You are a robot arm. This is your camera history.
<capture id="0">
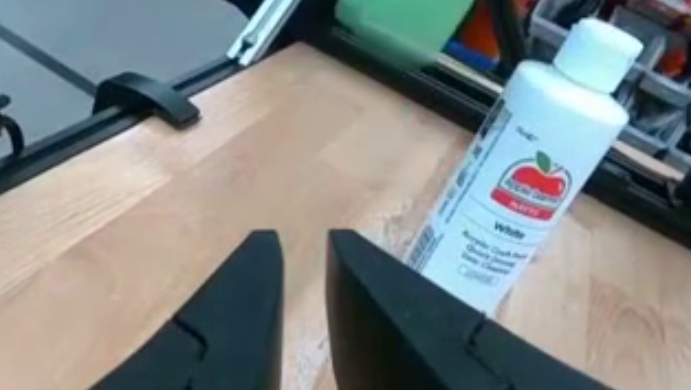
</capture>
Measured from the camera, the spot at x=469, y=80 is 64.2 cm away.
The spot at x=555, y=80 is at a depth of 30.3 cm.
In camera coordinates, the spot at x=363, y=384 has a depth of 8.6 cm.
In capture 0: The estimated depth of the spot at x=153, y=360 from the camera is 6.5 cm.
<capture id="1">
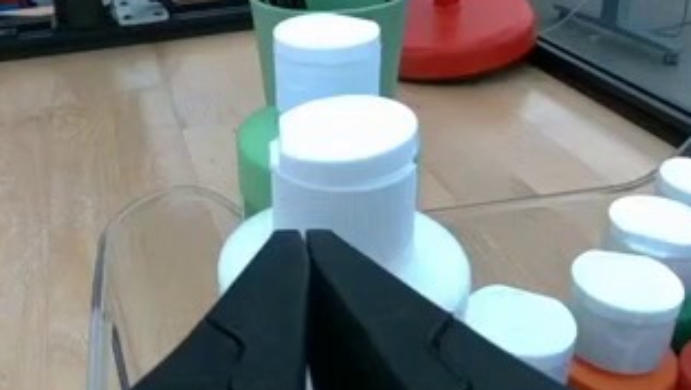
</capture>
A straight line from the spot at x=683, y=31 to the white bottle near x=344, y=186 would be 340.4 cm long.
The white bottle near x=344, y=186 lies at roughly 12.6 cm from the camera.
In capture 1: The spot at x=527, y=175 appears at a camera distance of 45.6 cm.
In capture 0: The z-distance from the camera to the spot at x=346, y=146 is 49.9 cm.
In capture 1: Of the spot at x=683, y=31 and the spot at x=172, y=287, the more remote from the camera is the spot at x=683, y=31.
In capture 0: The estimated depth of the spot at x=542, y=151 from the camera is 30.3 cm.
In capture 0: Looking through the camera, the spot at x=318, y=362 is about 31.6 cm away.
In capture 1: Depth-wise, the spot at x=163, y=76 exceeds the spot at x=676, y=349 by 37.8 cm.
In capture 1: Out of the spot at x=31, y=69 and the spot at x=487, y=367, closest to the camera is the spot at x=487, y=367.
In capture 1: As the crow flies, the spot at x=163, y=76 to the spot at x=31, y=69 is 13.1 cm.
